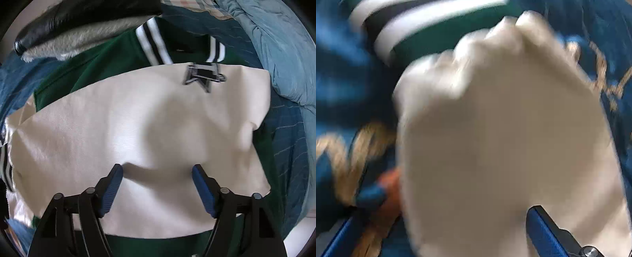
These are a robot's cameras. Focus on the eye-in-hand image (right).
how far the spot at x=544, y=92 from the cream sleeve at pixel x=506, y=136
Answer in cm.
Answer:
Close to 4.1 cm.
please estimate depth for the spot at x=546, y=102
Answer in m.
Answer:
I'd say 0.123 m.
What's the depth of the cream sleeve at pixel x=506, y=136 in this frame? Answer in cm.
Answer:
Roughly 10.6 cm from the viewpoint.
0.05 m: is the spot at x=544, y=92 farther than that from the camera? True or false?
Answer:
true
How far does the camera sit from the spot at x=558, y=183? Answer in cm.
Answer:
I'd estimate 12.2 cm.
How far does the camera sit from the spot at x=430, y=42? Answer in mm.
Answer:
I'd say 94 mm.
